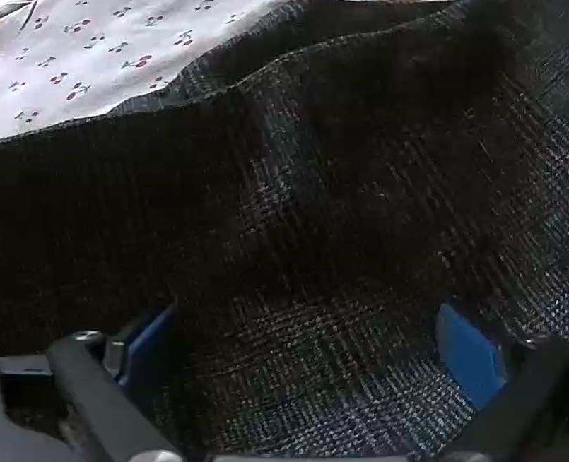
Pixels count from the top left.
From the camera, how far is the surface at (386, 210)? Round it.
18 cm
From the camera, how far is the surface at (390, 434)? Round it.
14 cm
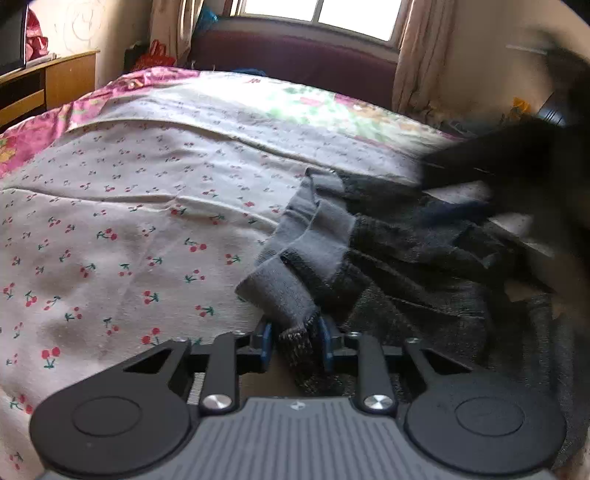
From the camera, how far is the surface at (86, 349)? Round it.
13 cm
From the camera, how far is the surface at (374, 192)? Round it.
34 cm
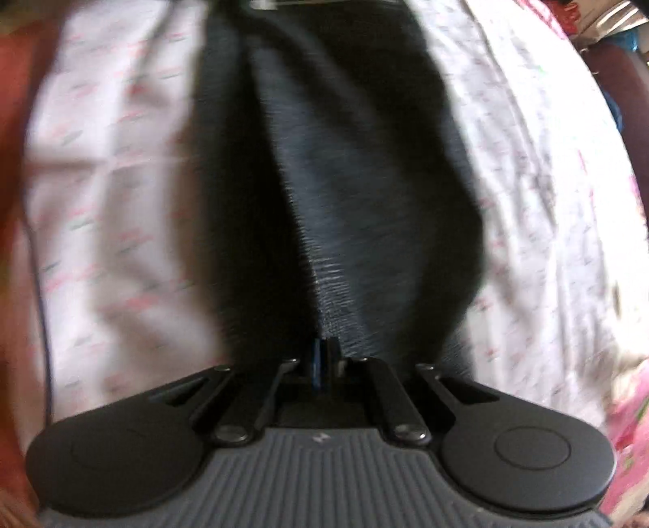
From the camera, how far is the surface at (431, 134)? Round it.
21 cm
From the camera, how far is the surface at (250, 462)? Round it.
5 cm
